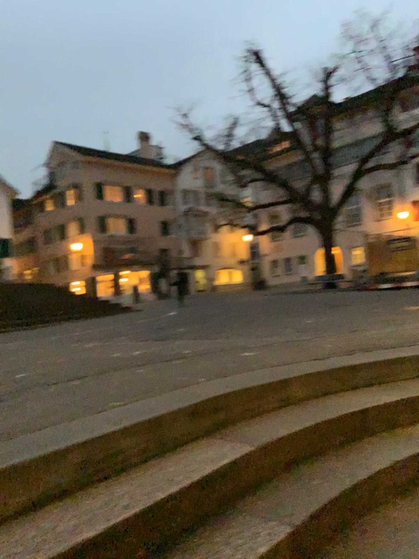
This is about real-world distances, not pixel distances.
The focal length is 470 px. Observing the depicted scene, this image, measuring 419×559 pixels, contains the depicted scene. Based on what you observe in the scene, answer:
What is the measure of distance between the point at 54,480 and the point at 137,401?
69cm

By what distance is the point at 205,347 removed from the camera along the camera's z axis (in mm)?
4602

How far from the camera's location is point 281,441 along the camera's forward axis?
2102 mm

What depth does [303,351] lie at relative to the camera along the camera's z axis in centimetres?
367

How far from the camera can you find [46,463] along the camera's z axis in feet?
5.16

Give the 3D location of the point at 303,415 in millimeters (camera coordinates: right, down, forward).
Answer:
(496, 739, 2438)

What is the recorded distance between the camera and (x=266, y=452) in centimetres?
205

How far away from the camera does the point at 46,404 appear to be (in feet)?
7.88

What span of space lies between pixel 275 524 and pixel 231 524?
0.51 feet

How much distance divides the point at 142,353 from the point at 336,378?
2180 mm

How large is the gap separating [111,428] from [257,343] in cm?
291

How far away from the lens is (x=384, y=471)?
2033 mm

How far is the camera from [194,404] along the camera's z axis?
213 centimetres

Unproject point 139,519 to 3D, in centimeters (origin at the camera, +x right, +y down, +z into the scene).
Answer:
(-22, 79, 150)

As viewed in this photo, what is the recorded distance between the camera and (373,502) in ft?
6.35

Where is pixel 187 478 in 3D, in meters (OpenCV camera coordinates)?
(-0.07, 0.73, 1.67)

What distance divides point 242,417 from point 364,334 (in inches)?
92.8
